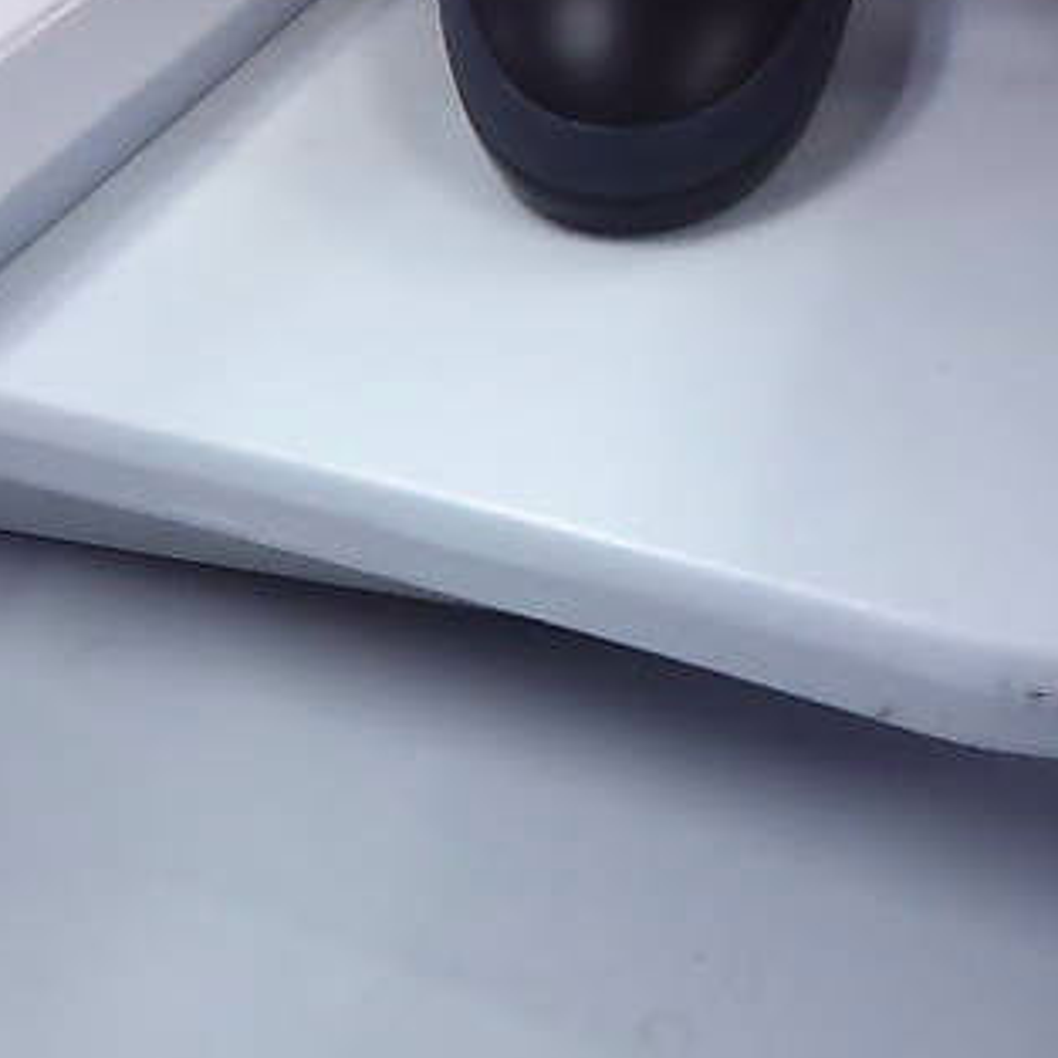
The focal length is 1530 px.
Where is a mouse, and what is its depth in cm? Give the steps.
Location: (650, 49)
Opposite edges: (451, 67), (833, 67)
Size in the image = 833 - 451 = 382 px
Real size: about 5.3 cm
Depth = focal length * real size / size in the image = 1530 * 5.3 / 382 = 21.2 cm
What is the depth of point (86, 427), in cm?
19.5
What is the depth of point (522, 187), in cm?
21.0
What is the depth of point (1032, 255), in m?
0.198
